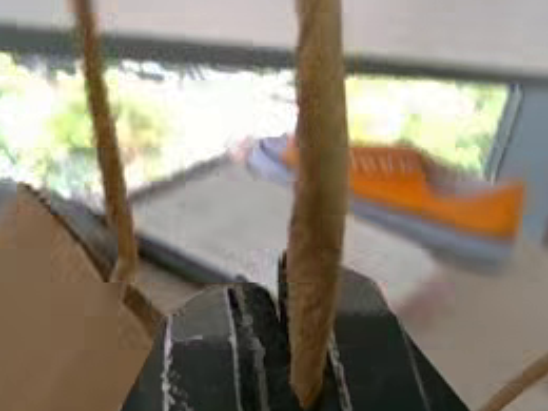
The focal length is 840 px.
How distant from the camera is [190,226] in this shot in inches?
25.50

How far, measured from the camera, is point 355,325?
75mm

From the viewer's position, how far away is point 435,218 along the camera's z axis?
0.782 m

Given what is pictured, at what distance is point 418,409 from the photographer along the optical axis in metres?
0.068

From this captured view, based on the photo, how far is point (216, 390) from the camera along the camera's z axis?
6.7cm

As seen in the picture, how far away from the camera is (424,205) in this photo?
79.2cm

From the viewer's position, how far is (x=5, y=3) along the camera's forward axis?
77.8 cm

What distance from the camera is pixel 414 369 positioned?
0.072 metres

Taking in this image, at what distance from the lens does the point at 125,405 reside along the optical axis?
0.068m
